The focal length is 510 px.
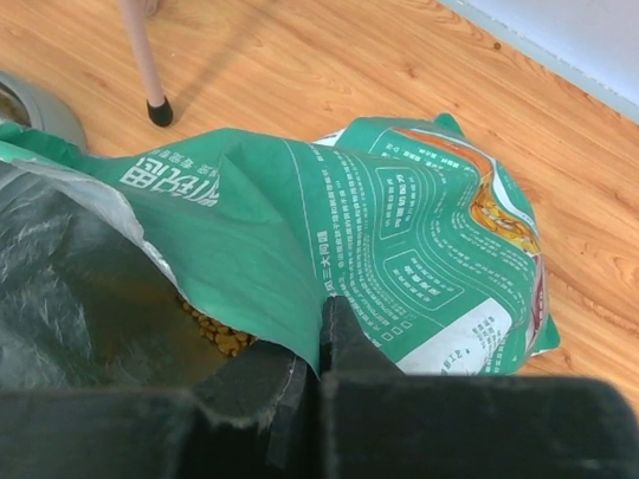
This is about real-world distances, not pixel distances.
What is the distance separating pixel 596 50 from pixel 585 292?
0.252 meters

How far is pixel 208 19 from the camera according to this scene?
18.98 inches

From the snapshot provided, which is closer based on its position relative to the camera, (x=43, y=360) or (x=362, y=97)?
(x=43, y=360)

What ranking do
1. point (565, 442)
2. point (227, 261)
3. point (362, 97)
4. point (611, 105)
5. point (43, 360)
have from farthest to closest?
1. point (611, 105)
2. point (362, 97)
3. point (43, 360)
4. point (227, 261)
5. point (565, 442)

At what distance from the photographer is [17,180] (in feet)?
0.493

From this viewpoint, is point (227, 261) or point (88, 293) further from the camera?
point (88, 293)

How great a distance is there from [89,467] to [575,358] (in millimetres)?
501

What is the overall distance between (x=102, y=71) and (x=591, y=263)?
1.598 ft

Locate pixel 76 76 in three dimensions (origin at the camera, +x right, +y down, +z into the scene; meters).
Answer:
(-0.213, -0.143, 0.454)

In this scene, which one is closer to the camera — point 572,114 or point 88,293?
point 88,293

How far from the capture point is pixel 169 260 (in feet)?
0.346

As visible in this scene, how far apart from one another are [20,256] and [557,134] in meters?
0.495

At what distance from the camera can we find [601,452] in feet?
0.099

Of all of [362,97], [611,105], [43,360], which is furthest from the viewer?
[611,105]

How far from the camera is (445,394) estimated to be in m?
0.033

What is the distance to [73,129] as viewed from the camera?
1.396 feet

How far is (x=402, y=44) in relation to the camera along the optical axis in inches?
19.82

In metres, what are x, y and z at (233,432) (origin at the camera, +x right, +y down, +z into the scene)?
(-0.007, 0.017, 0.044)

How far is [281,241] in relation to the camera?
12.6 centimetres

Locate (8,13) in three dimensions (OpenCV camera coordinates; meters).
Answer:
(-0.274, -0.200, 0.459)

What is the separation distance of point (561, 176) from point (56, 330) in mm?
474

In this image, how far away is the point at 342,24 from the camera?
0.500m

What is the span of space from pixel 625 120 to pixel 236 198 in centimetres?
52.8
